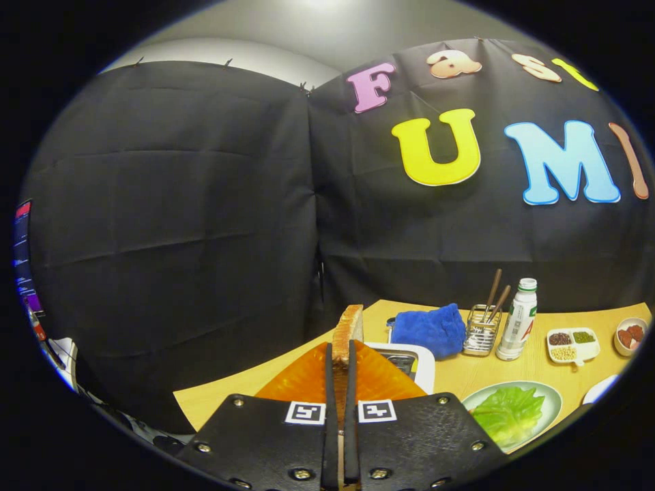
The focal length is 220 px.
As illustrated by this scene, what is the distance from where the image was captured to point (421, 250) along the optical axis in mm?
678

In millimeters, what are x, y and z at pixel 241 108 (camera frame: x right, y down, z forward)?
(-396, -699, 729)

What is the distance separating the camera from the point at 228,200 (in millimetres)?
739

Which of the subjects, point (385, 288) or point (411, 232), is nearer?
point (411, 232)

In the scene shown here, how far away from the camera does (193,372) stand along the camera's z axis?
0.575 m

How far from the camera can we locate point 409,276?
0.720 meters

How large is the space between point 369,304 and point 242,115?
1083 mm

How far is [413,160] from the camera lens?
66.5 centimetres

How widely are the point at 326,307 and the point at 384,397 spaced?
3.344 feet

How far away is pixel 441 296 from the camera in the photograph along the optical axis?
2.098 feet

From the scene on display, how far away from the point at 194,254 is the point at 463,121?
3.389 feet

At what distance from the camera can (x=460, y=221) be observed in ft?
1.880

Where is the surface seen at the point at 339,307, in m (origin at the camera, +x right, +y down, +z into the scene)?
(0.053, 0.332, 0.984)

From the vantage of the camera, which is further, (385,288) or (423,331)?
(385,288)

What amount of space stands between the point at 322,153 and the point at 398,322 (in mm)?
888

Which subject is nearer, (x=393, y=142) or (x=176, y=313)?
(x=176, y=313)

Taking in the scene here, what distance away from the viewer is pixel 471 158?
51.2 centimetres

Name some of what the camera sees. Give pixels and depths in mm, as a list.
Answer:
- chopstick holder (482, 331): 340 mm
- wooden table (486, 372): 269 mm
